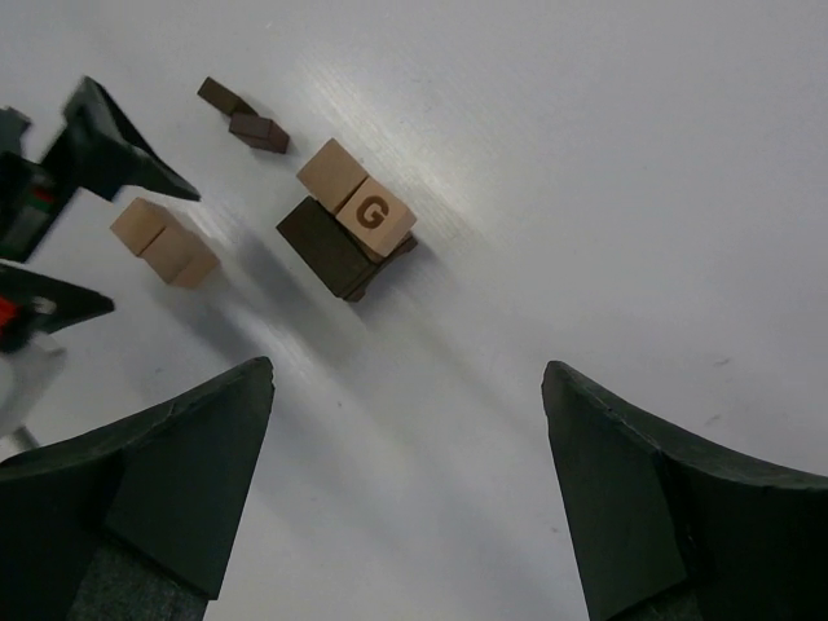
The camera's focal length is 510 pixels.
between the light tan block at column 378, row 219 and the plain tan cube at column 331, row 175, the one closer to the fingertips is the light tan block.
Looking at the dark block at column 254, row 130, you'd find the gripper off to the right in this shot.
